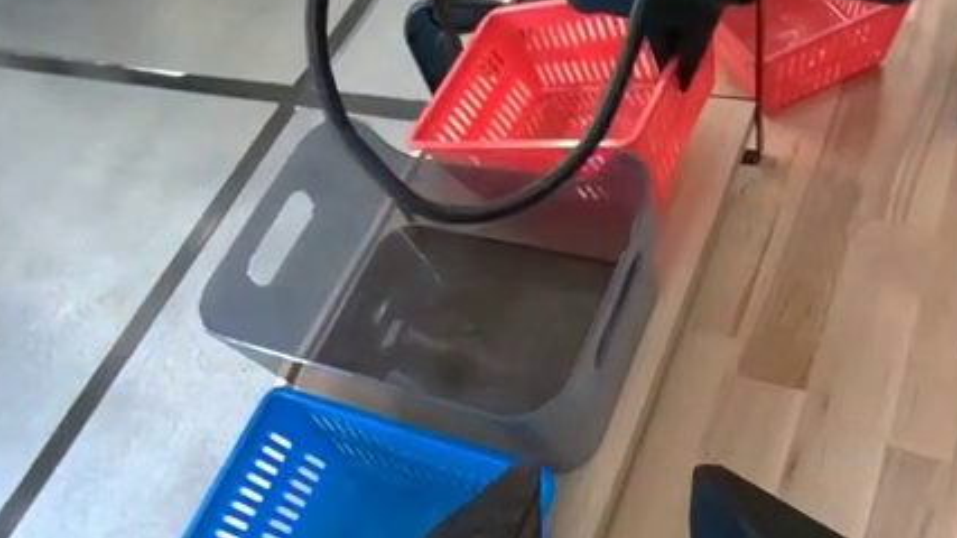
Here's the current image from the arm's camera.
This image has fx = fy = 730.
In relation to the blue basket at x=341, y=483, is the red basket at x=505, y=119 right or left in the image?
Right.

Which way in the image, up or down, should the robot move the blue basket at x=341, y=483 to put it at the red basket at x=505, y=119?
Up.

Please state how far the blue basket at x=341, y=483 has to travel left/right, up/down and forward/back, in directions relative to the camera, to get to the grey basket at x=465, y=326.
Right by 0.059 m; up by 0.084 m; forward by 0.037 m.

